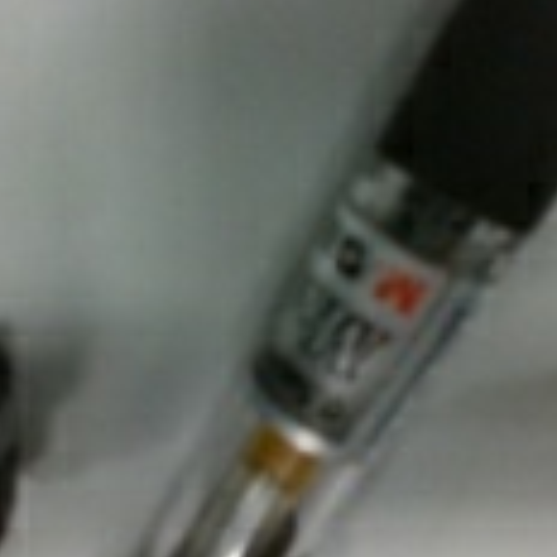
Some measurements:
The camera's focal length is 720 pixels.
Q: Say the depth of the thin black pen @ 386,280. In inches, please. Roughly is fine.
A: About 2 in.
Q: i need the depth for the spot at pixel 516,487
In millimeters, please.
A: About 65 mm.
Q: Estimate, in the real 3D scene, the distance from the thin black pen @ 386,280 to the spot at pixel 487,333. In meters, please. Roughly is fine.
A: About 0.02 m.
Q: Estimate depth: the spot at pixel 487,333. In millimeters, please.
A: About 61 mm.
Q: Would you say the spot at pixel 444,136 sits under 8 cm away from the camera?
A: Yes.
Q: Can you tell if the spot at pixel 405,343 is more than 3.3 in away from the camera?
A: No.
